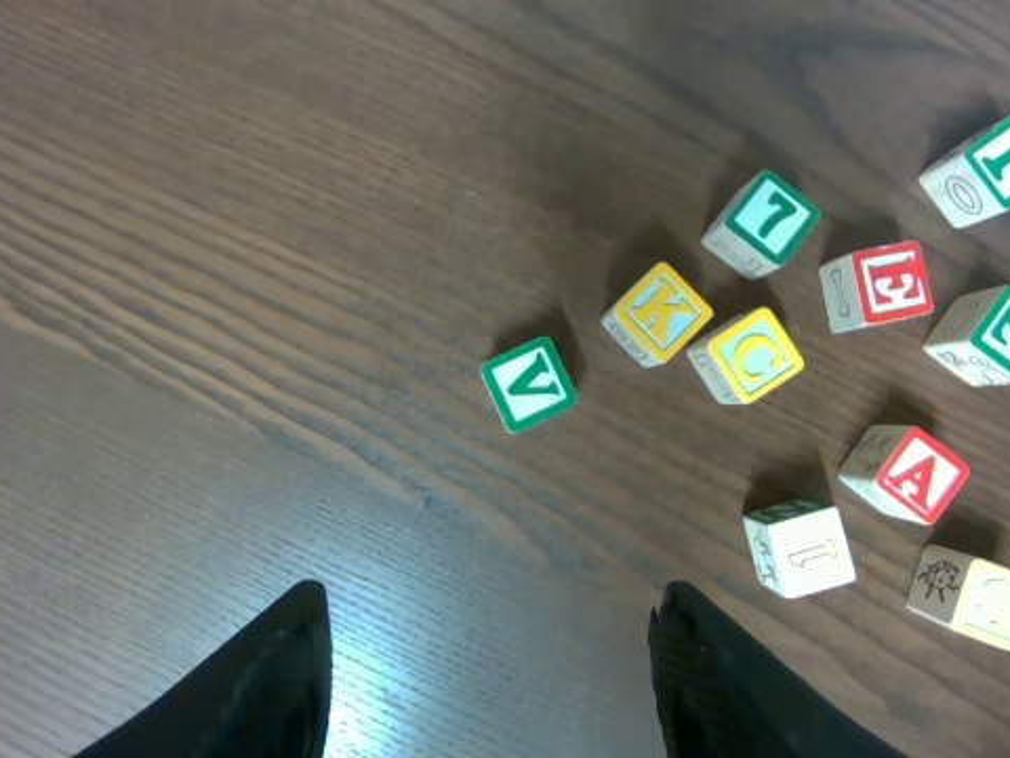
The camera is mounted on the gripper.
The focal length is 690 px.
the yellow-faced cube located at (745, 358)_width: 37 mm
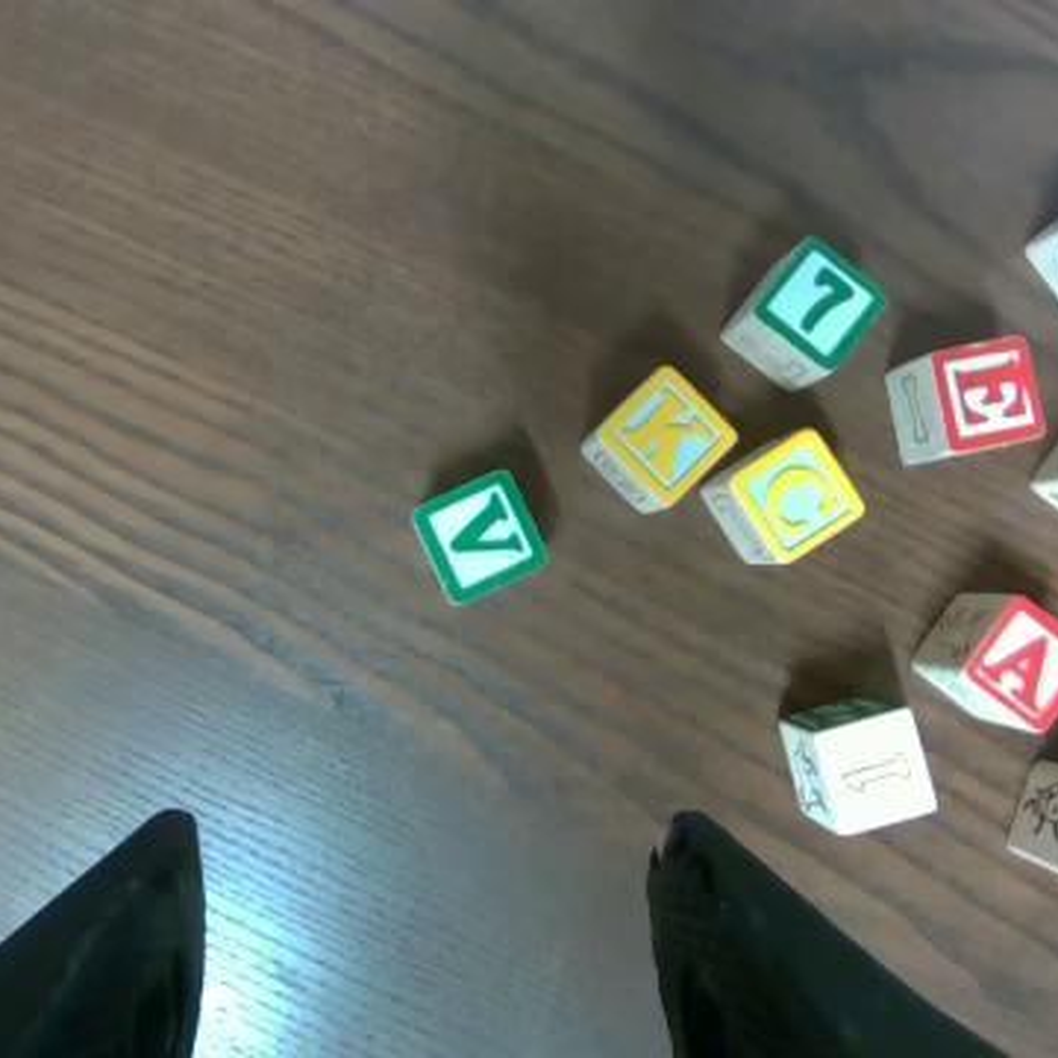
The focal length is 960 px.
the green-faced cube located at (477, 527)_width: 31 mm
